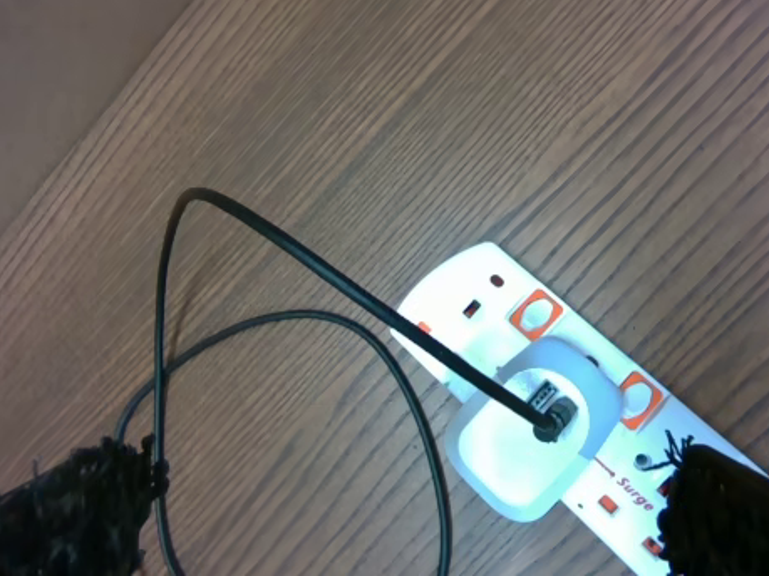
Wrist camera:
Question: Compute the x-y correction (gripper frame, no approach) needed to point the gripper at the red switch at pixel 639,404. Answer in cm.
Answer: right by 9.3 cm; down by 7.3 cm

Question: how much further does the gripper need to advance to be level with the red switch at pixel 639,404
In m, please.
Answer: 0.111 m

